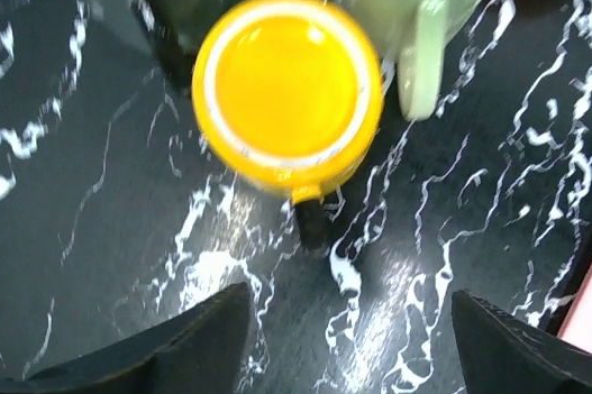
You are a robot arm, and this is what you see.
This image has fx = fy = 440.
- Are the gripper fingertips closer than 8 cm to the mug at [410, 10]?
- no
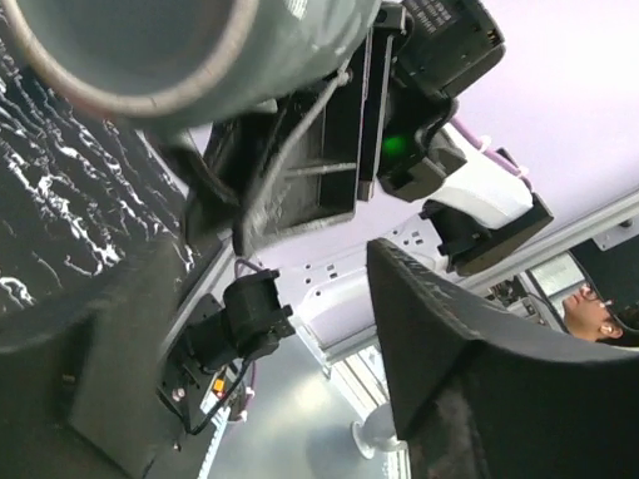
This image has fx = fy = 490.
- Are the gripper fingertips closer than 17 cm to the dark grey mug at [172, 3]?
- yes
